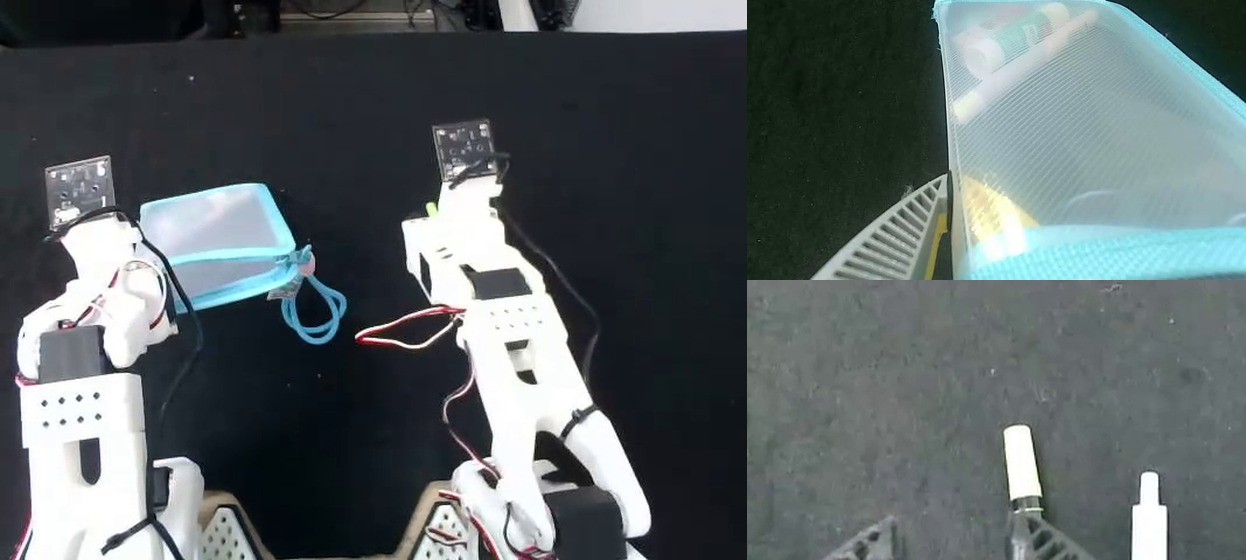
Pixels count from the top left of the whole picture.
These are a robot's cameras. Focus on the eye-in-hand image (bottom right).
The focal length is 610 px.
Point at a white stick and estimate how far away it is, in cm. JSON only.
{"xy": [1150, 548], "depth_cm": 19.4}
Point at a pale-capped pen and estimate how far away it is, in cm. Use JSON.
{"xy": [1018, 467], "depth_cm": 20.6}
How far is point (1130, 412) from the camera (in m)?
0.217
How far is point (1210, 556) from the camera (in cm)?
20.1
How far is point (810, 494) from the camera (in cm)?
21.0
